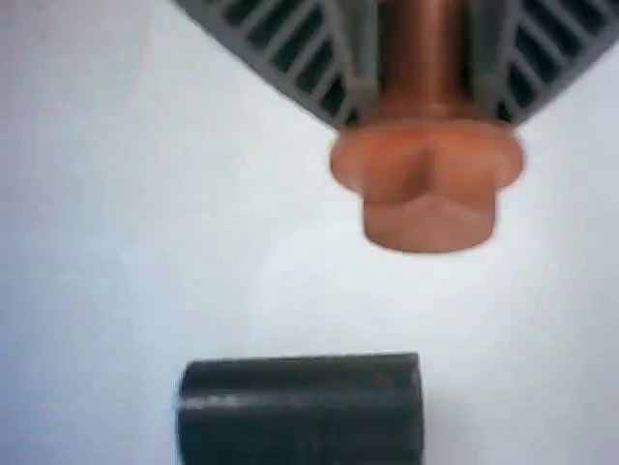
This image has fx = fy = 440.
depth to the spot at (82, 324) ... 19.1 centimeters
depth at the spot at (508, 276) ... 18.7 centimeters
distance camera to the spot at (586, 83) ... 16.6 centimeters
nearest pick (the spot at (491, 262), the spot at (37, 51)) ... The spot at (37, 51)
